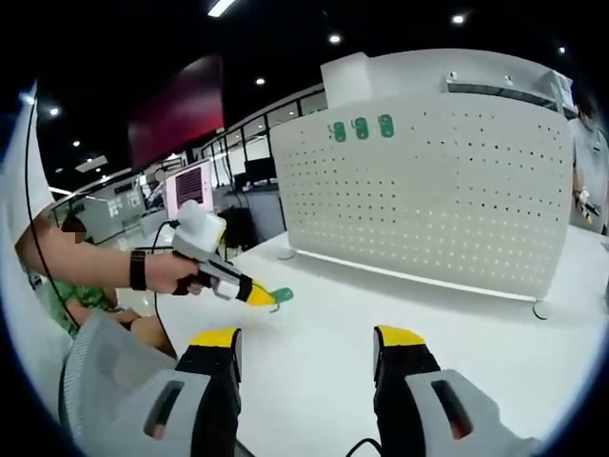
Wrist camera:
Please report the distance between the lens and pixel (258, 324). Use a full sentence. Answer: Pixel (258, 324) has a depth from the camera of 34.0 centimeters.
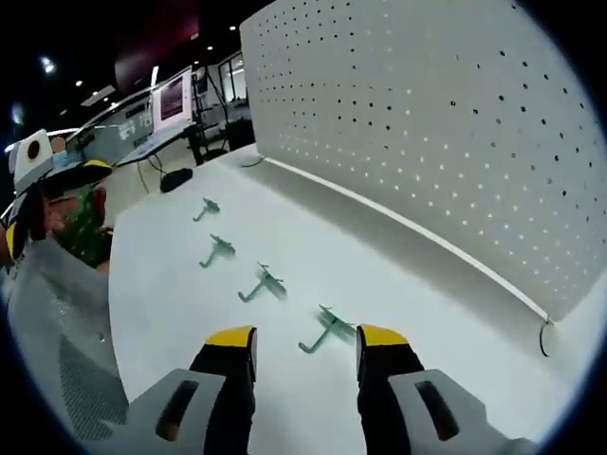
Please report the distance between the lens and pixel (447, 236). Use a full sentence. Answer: Pixel (447, 236) has a depth from the camera of 21.6 centimeters.
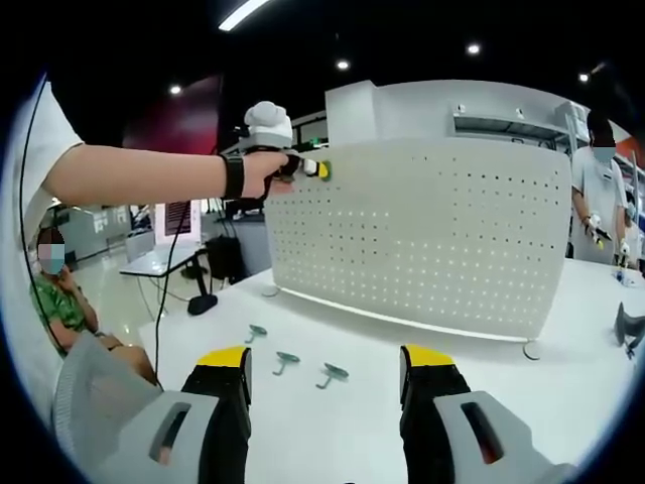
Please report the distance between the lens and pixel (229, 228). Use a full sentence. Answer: Pixel (229, 228) has a depth from the camera of 262.6 centimeters.
